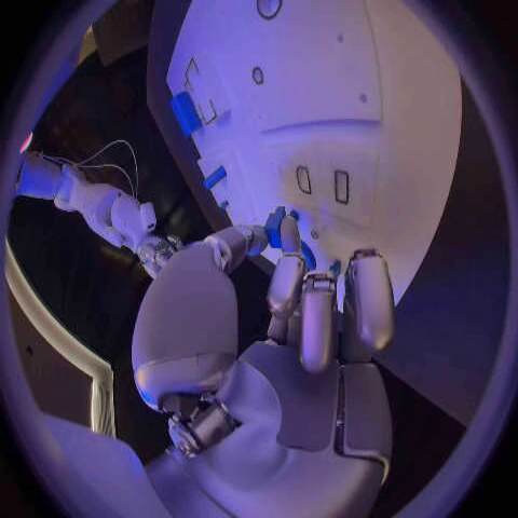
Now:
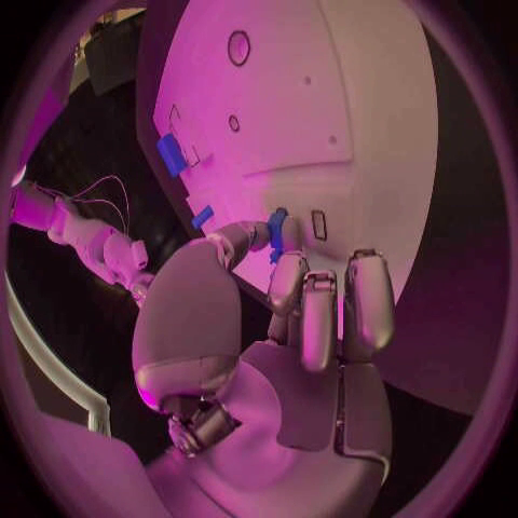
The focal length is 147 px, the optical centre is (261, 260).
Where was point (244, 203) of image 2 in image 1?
[261, 162]
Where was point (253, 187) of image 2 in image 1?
[272, 144]
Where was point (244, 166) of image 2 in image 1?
[265, 121]
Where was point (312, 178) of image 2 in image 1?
[338, 137]
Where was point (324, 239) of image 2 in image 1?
[345, 202]
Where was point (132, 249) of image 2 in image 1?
[140, 212]
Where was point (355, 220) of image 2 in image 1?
[380, 186]
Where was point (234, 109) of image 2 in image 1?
[259, 61]
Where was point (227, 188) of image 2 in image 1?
[243, 146]
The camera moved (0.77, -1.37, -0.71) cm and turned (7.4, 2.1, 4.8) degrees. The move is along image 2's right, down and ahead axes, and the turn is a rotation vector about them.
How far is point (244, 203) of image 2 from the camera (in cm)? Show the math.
Match in image 1: (261, 162)
Lens distortion: too large to triangulate
Depth by eye: about 17.0 cm
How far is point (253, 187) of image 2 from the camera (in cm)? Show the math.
Match in image 1: (272, 144)
Lens distortion: too large to triangulate
Depth by eye: about 14.4 cm
